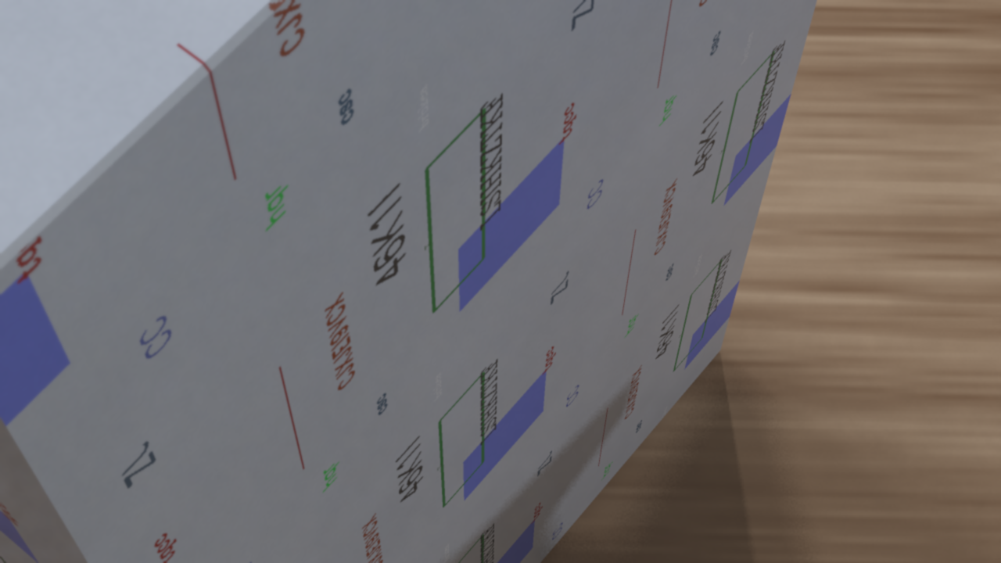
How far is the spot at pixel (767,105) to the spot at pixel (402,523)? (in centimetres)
11.7 cm

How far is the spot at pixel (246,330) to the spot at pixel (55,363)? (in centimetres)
4.0 cm

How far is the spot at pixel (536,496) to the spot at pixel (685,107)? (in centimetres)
13.1 cm

